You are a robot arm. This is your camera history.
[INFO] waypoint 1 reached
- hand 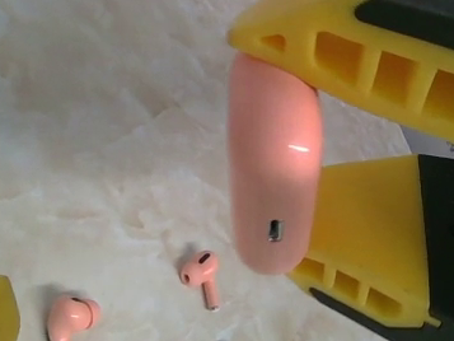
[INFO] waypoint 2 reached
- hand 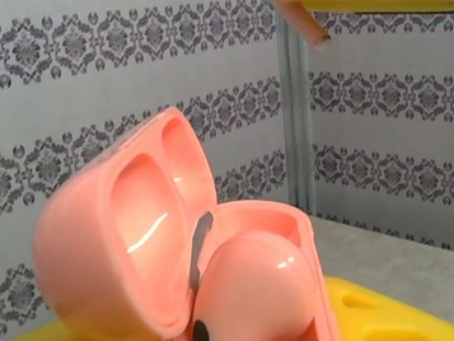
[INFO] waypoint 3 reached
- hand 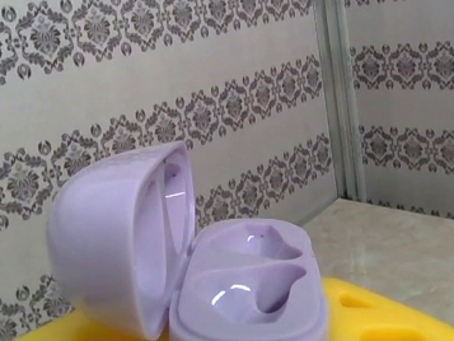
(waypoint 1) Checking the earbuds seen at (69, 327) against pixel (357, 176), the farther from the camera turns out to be the earbuds seen at (69, 327).
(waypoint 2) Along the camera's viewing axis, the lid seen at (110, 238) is 2.1 in out.
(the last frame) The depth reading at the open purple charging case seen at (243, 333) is 2.3 in.
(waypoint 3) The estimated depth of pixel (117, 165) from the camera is 2.8 in.
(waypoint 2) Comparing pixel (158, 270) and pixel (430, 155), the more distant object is pixel (430, 155).
